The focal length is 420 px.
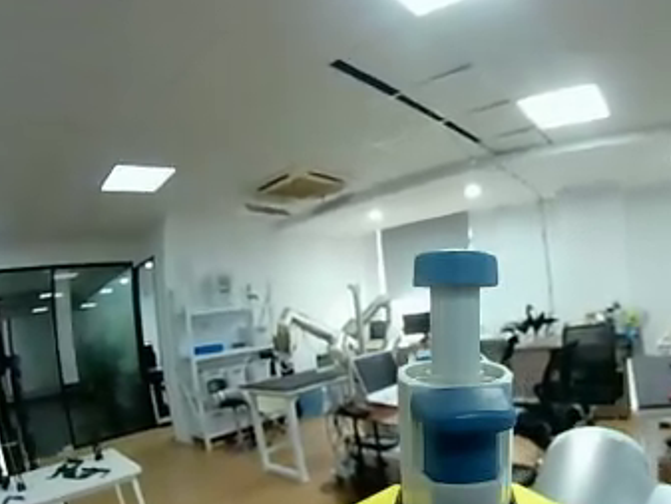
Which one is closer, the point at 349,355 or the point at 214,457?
the point at 349,355

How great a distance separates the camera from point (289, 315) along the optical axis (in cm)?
287.5

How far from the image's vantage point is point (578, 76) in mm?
2265

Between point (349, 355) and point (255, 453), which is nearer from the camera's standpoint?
point (349, 355)

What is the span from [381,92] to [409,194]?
84.28 inches

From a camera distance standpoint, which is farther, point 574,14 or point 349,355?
point 349,355

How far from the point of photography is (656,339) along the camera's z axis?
3.75 m

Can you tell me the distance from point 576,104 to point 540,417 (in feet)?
7.13

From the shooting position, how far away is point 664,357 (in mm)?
1969

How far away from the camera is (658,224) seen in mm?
3873

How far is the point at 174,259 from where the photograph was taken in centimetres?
480.1

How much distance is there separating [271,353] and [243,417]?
94.9 cm

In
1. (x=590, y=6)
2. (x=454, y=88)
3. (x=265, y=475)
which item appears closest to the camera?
(x=590, y=6)

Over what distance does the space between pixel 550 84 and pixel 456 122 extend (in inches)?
33.31

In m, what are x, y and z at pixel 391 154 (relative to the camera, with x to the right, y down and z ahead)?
(0.472, -0.896, 3.789)

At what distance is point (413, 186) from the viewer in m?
4.40

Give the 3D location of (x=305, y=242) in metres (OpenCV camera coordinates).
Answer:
(-0.429, -0.147, 6.055)

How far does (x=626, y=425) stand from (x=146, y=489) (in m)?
4.22

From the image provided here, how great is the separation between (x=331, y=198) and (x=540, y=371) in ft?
10.27

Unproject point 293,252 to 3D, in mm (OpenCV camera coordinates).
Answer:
(-585, -10, 5901)

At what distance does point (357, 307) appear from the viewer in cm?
326.7

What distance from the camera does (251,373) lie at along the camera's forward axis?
4.88 meters

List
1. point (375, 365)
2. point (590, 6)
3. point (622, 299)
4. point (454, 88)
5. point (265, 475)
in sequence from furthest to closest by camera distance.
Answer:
point (622, 299), point (265, 475), point (454, 88), point (375, 365), point (590, 6)
